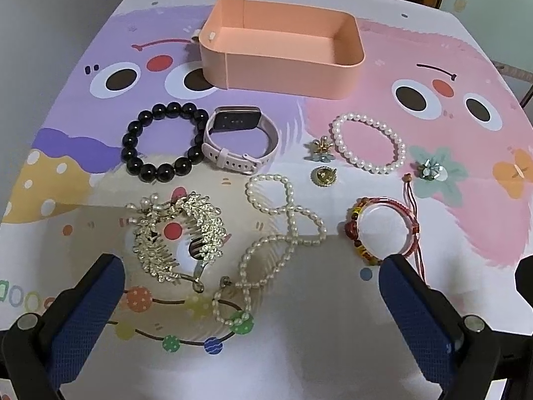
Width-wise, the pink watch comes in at 2.7 inches.
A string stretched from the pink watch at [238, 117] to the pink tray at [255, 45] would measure 5.7 inches.
